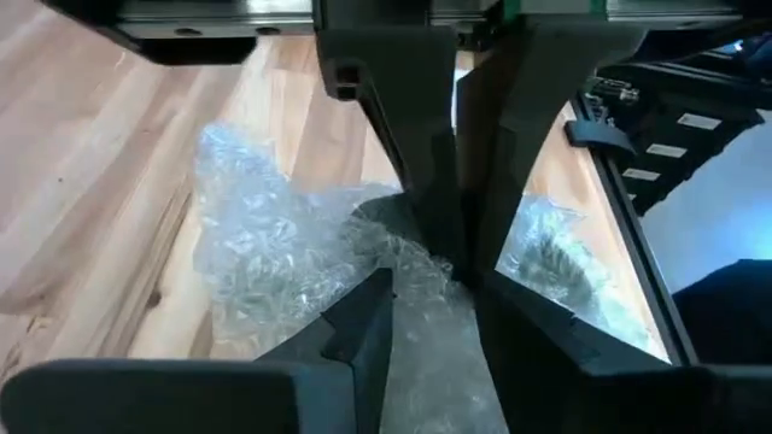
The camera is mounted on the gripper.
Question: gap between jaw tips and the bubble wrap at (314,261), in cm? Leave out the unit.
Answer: 4.3

